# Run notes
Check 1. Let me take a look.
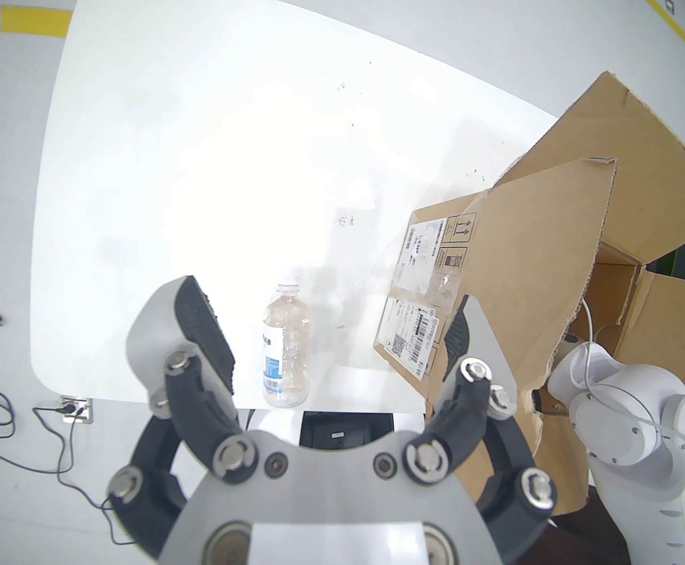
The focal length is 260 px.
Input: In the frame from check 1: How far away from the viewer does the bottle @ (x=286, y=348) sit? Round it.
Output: 34 centimetres
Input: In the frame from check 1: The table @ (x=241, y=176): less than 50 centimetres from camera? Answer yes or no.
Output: Yes
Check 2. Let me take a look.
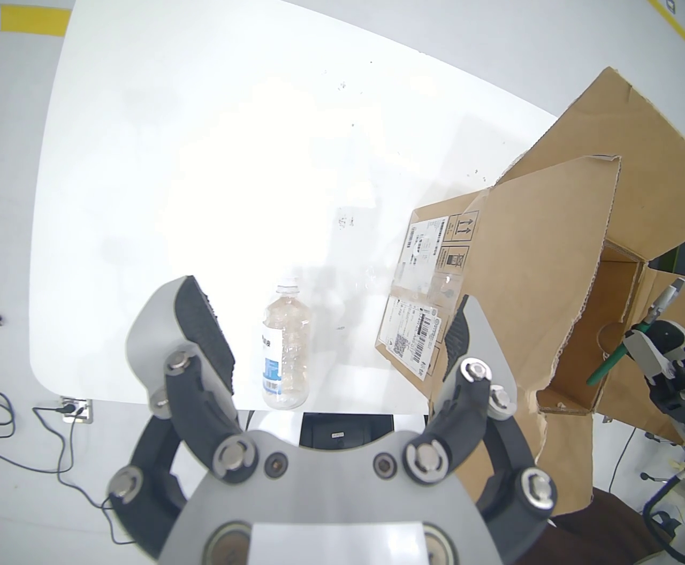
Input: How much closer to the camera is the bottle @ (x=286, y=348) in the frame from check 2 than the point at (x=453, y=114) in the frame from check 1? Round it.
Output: 7 centimetres
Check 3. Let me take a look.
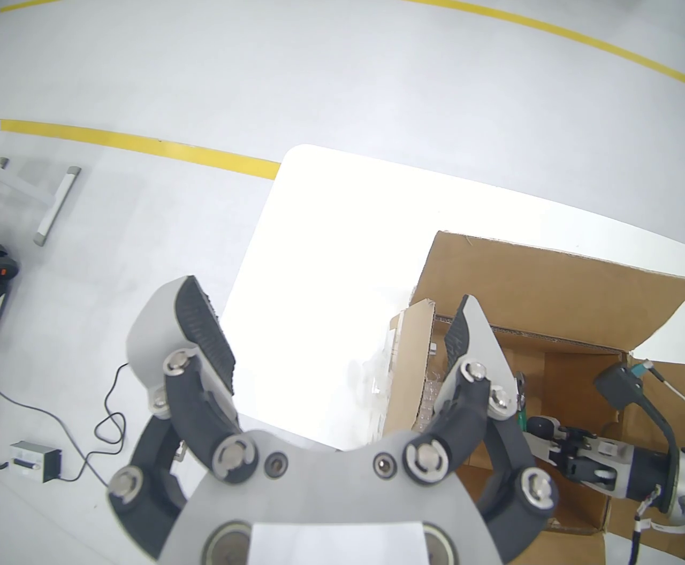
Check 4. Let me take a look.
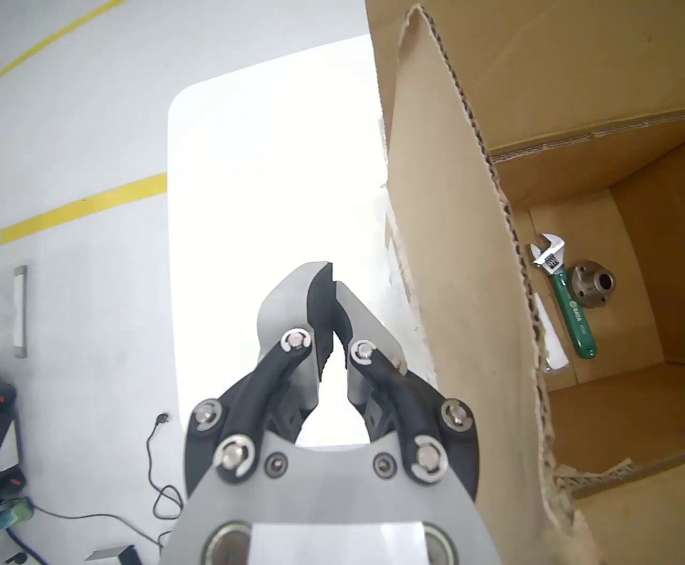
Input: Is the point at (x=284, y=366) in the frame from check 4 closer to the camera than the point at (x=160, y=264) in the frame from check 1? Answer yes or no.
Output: Yes
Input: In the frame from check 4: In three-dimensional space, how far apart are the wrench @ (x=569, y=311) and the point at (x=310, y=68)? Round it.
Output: 50 centimetres
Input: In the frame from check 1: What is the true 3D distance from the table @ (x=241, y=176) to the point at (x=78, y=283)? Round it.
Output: 26 centimetres
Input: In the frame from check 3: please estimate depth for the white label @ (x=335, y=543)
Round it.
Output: 5 centimetres
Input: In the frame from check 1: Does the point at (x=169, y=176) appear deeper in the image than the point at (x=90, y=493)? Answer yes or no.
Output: No
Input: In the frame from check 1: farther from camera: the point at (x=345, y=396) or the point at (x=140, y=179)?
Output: The point at (x=345, y=396)
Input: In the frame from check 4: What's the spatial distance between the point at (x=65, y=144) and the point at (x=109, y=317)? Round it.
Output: 107 centimetres
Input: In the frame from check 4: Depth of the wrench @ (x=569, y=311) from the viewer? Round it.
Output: 28 centimetres
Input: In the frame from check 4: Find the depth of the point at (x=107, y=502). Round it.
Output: 102 centimetres
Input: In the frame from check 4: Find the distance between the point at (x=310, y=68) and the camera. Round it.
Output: 39 centimetres
